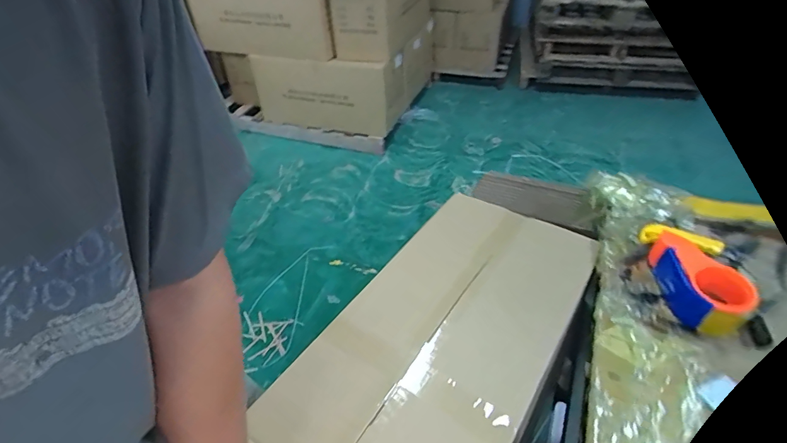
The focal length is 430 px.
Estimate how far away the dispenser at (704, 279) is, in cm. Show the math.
Edge pixels: (652, 223), (737, 331)
True span ≈ 21.7 cm
Span in pixels = √((737 − 652)² + (331 − 223)²) = 137 px
Depth = focal length × true span ÷ span in pixels = 430 × 21.7 ÷ 137 = 68.1 cm
